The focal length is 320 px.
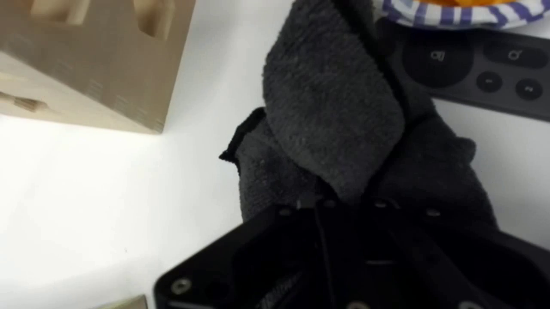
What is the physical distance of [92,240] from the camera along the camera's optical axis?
0.21 meters

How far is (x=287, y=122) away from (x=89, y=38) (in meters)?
0.10

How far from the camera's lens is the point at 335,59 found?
128 millimetres

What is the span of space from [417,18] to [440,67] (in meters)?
0.04

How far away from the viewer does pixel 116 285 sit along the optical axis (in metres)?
0.20

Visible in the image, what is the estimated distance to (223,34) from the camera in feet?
0.72

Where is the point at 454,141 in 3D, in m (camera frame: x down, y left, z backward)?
(-0.006, -0.081, -0.144)

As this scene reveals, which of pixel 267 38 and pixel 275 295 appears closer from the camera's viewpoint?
pixel 275 295

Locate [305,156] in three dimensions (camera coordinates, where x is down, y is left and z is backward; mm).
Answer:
(0, -12, -136)

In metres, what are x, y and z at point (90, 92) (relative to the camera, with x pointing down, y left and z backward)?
(-0.030, 0.090, -0.151)

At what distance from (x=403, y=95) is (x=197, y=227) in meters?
0.14

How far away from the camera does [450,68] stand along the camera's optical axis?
0.18 meters

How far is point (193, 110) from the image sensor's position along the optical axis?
213 mm

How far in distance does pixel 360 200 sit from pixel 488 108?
0.333 ft

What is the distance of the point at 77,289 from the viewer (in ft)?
0.67

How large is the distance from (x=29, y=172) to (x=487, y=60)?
0.31 metres

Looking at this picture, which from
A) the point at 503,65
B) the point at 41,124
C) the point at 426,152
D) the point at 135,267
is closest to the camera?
the point at 426,152

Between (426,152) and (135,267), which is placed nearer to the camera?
(426,152)

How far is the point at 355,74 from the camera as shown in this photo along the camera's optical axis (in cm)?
13.1

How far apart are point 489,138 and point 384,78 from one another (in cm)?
8.4

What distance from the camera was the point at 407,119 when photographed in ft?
0.48

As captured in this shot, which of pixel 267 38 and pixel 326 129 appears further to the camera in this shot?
pixel 267 38

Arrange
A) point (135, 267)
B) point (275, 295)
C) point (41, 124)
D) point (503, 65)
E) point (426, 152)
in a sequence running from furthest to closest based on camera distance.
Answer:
point (41, 124)
point (135, 267)
point (503, 65)
point (426, 152)
point (275, 295)
